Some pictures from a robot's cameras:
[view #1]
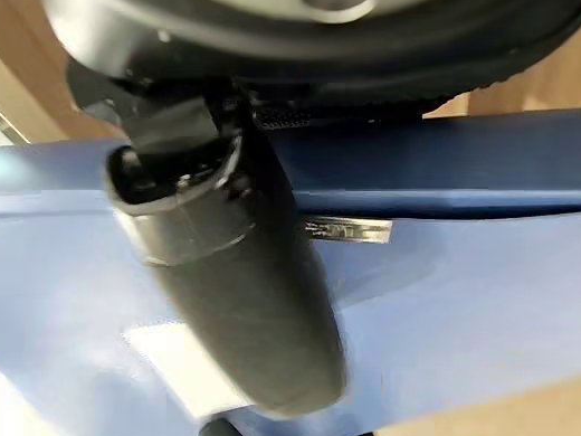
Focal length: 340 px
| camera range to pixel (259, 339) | 67 mm |
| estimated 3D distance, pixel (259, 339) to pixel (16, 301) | 101 mm |
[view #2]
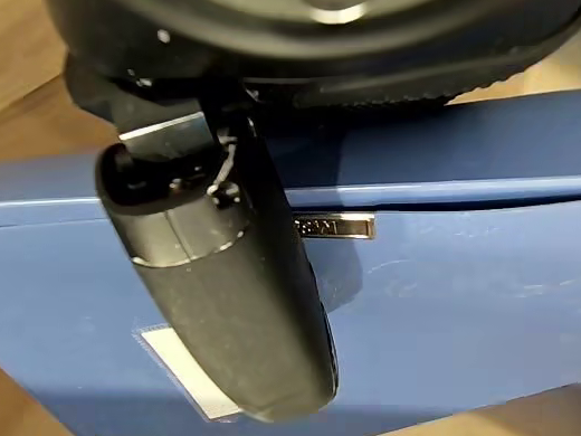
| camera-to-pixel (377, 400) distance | 160 mm |
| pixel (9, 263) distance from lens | 113 mm |
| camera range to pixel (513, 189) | 84 mm |
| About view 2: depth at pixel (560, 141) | 90 mm |
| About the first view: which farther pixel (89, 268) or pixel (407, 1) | Pixel (89, 268) |
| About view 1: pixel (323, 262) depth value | 107 mm |
